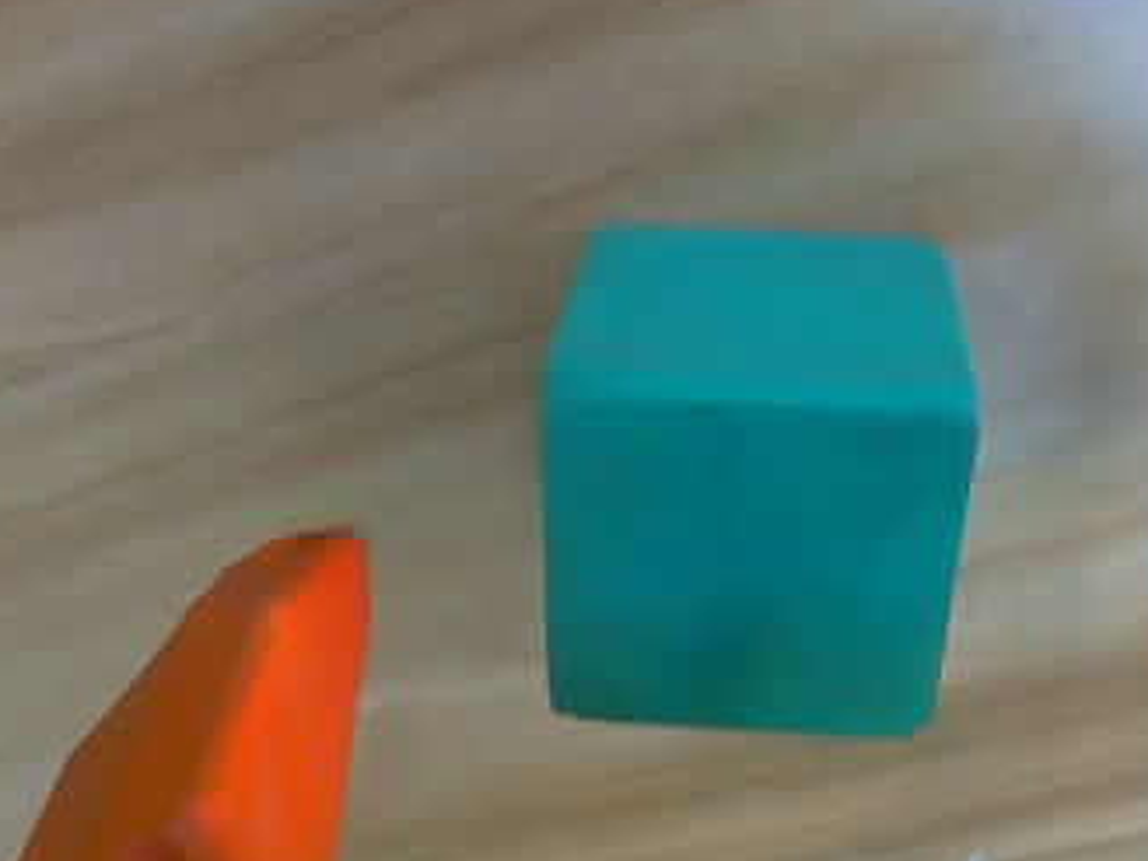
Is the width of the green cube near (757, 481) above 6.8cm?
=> Nope.
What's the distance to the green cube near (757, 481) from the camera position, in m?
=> The green cube near (757, 481) sits about 0.128m away.
